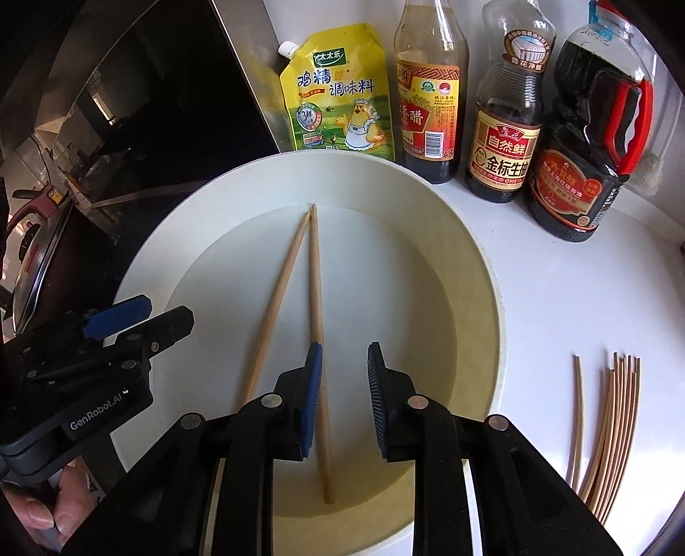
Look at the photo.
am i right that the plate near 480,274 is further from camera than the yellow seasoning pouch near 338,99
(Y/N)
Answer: N.
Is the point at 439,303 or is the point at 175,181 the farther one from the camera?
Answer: The point at 175,181, it's more distant.
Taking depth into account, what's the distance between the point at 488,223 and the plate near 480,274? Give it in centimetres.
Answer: They're about 13.7 centimeters apart.
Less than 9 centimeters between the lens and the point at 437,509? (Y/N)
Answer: Y.
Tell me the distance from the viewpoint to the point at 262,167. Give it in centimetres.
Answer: The camera is 20.5 centimeters from the point at 262,167.
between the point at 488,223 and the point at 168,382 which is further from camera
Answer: Farther: the point at 488,223
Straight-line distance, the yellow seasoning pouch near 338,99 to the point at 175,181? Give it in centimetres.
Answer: roughly 31.3 centimeters
